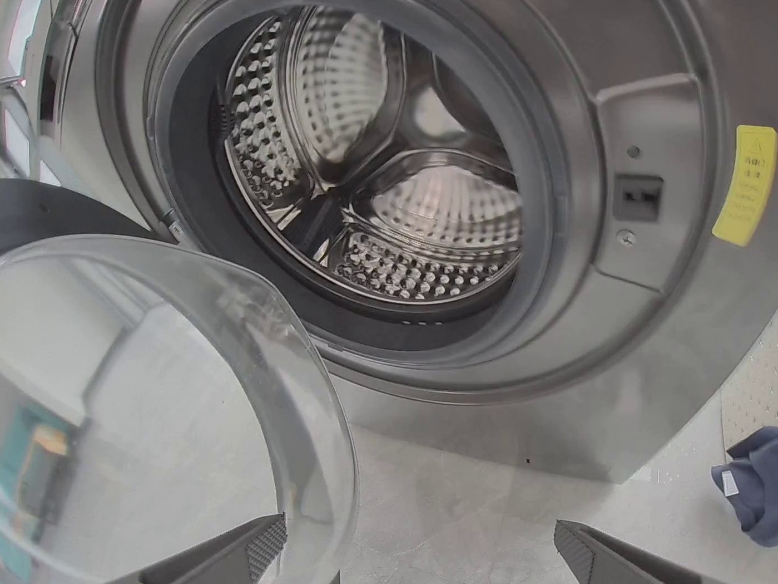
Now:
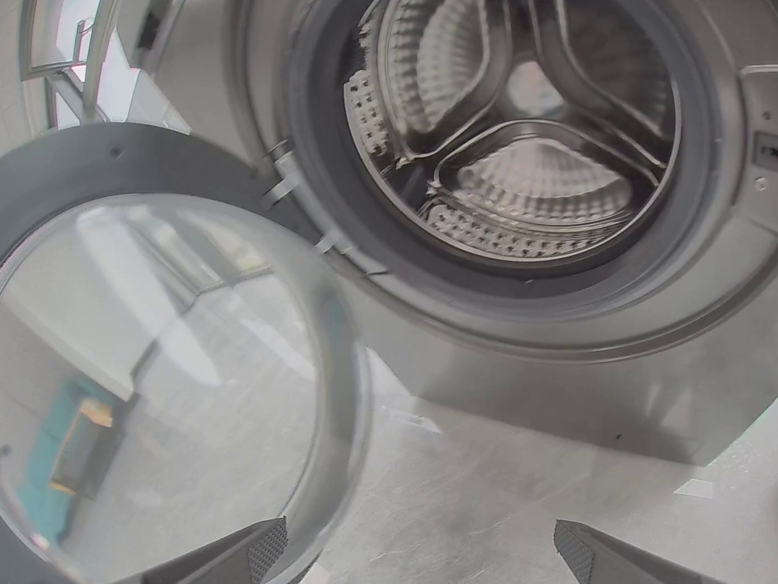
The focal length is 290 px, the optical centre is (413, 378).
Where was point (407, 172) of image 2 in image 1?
[319, 203]
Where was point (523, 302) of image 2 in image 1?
[404, 351]
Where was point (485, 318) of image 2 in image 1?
[376, 362]
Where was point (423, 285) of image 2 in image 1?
[316, 333]
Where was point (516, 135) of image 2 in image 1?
[421, 163]
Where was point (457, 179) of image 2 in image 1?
[371, 207]
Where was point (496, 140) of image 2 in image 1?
[403, 167]
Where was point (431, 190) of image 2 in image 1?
[347, 218]
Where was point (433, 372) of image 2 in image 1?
[350, 402]
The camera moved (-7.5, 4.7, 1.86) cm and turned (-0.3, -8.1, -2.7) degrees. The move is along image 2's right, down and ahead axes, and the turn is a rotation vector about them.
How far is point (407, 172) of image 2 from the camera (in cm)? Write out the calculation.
Match in image 1: (319, 203)
Lens distortion: too large to triangulate
Estimated depth ≈ 44.4 cm
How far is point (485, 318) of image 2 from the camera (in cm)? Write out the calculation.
Match in image 1: (376, 362)
Lens distortion: small
Corrected for the turn = (376, 362) rotated by (0.3, 8.1, 2.7) degrees = (418, 360)
Disparity in x = 418 − 485 = -67 px
Pixels from centre = 418 − 413 = 5 px
Depth = (focal length × move right − pixels from centre × move ahead) ÷ disparity = (290 × (-7.5) − 5 × 1.86) ÷ (-67) = (-2175 − 9.3) ÷ (-67) = -2184.3 ÷ (-67) = 32.6 cm
